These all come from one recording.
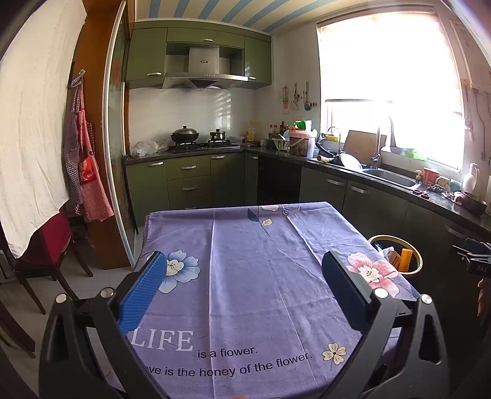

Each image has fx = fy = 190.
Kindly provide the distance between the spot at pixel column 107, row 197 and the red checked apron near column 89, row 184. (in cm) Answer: ~16.9 cm
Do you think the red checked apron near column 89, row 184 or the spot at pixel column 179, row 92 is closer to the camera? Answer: The red checked apron near column 89, row 184
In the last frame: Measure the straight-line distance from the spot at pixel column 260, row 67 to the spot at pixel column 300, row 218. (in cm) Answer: ~216.1 cm
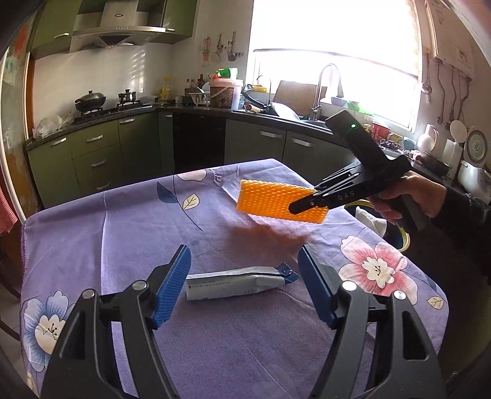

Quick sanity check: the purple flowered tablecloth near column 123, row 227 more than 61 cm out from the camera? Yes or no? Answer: No
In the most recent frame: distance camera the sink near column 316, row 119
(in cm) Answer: ~111.1 cm
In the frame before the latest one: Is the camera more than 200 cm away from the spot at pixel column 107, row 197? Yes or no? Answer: No
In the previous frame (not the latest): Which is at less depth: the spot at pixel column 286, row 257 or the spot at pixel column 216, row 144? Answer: The spot at pixel column 286, row 257
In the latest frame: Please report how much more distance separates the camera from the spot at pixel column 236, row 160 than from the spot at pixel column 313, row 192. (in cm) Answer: ~85.6 cm
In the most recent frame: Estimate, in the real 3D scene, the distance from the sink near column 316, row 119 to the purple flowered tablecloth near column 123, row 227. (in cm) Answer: ~123.6 cm
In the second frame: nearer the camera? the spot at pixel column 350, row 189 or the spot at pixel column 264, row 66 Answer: The spot at pixel column 350, row 189
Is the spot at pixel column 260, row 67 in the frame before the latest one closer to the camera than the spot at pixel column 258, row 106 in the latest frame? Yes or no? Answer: No
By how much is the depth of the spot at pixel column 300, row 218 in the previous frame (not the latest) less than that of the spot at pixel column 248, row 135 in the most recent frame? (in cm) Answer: 39.3 cm
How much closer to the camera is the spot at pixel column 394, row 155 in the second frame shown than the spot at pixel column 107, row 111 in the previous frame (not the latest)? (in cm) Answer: 25.5 cm
